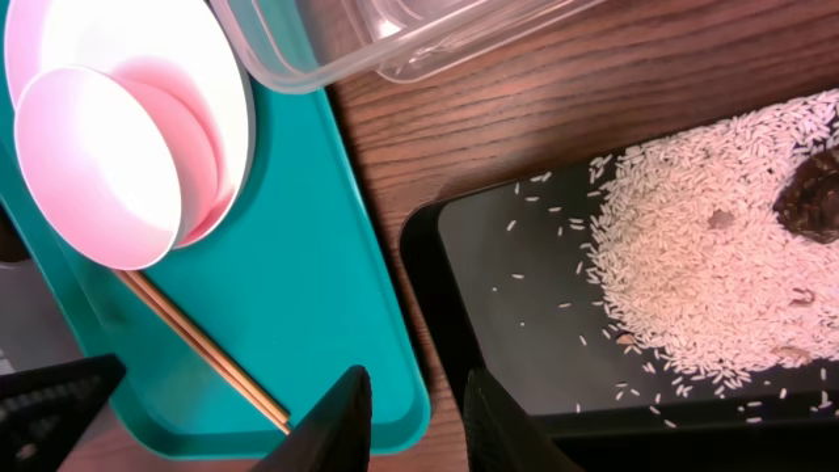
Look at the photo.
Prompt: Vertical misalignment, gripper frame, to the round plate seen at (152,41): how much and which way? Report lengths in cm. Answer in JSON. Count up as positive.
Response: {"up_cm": 7.2}

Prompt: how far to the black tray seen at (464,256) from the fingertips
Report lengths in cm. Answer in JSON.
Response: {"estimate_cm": 15.8}

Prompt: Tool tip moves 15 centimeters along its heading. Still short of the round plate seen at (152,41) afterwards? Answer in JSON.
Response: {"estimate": true}

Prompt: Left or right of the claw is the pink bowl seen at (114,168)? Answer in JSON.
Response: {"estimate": "left"}

